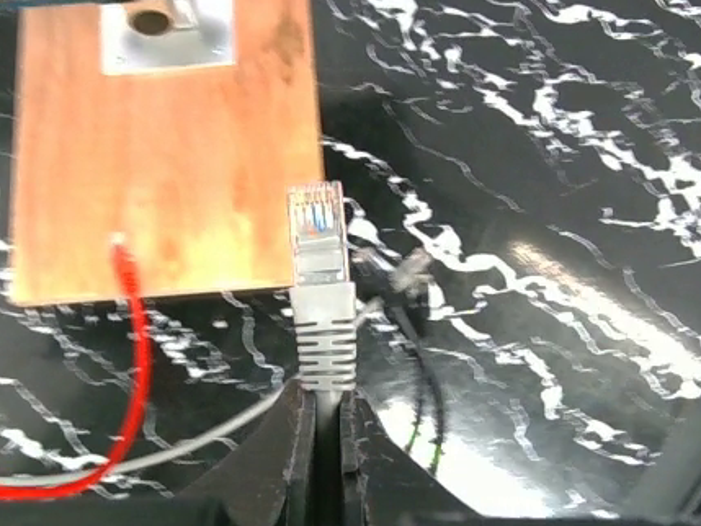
How far off is the point at (x=280, y=57) from whoever took this picture?
A. 24.9 centimeters
B. 49.3 centimeters
B. 49.3 centimeters

How far off is the point at (x=440, y=281) from whoever took this picture?
A. 25.5 centimeters
B. 45.4 centimeters
B. 45.4 centimeters

How far off is the point at (x=540, y=98) from whoever took this picture?
A. 89.6 centimeters
B. 49.9 centimeters
C. 160.8 centimeters
B. 49.9 centimeters

